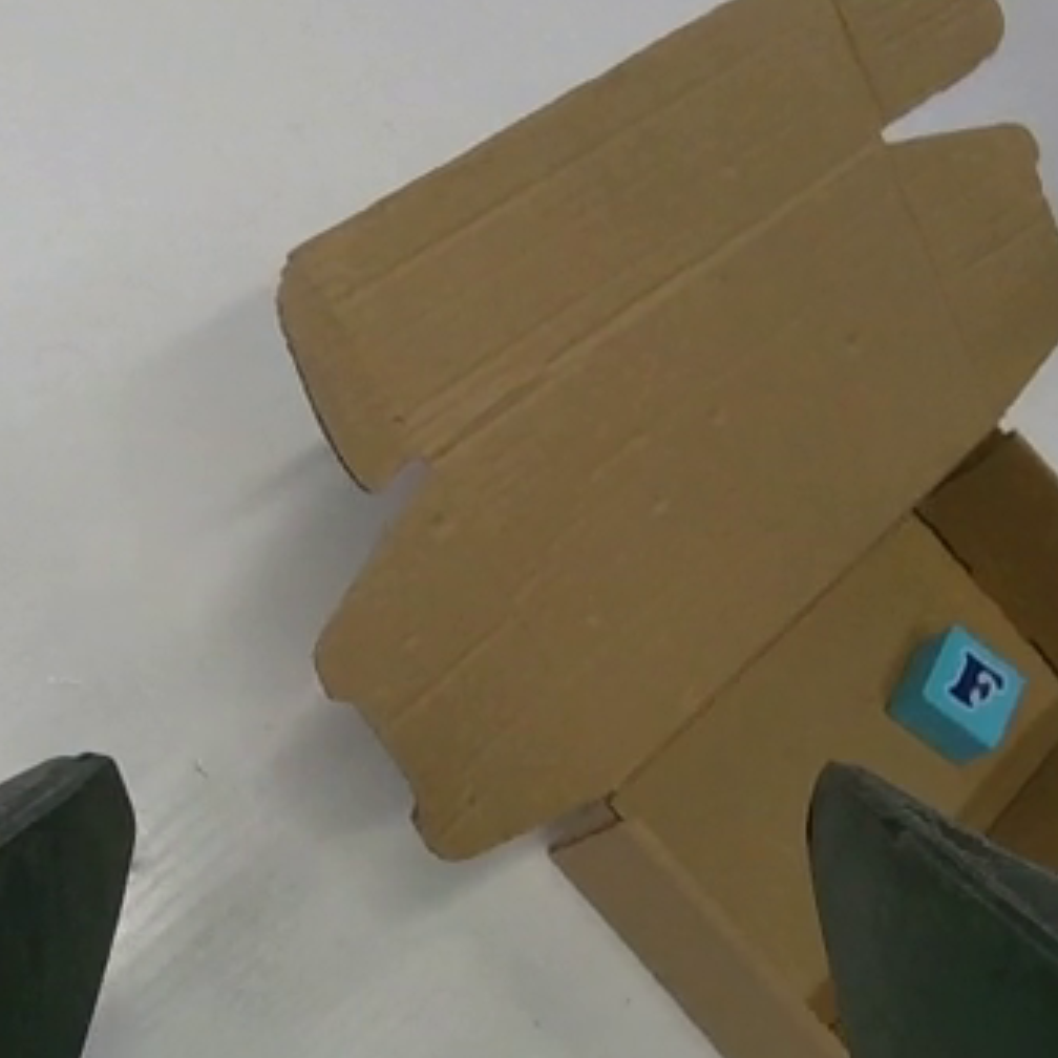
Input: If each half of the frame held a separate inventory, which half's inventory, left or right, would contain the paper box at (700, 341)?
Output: Right.
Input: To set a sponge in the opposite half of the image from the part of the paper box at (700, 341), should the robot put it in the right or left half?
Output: Left.
